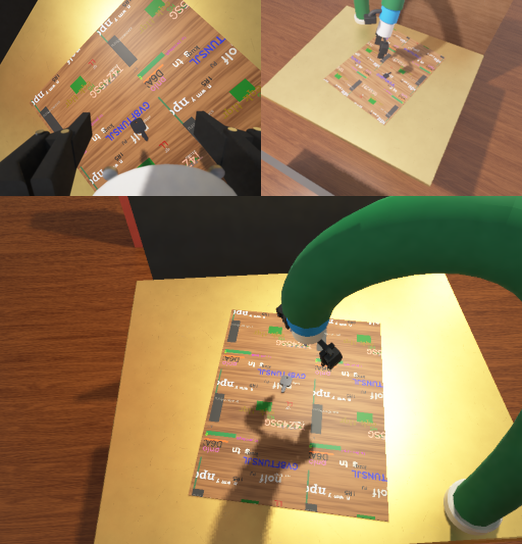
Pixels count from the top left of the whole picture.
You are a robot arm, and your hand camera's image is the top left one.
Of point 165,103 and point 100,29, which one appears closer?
point 165,103

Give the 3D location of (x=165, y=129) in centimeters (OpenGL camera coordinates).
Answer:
(6.0, -5.4, -24.9)

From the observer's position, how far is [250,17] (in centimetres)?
22.6

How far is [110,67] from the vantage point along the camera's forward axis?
0.891 feet

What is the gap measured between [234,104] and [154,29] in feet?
0.59

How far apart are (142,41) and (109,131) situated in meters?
0.17

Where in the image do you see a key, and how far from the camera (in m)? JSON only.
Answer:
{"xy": [139, 127], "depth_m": 0.255}

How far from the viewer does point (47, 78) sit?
302mm

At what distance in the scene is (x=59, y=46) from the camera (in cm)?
29.7

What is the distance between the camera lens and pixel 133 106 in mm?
261

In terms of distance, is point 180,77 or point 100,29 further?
point 100,29

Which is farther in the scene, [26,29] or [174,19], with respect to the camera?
[26,29]

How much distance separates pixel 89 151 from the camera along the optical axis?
0.912 feet

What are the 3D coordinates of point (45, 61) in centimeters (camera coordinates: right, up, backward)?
(-17.8, 7.7, -30.4)

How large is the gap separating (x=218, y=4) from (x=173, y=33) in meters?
0.08

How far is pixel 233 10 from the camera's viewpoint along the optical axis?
0.759 feet

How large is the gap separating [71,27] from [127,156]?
27.4 cm

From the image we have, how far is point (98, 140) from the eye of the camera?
27.4 cm
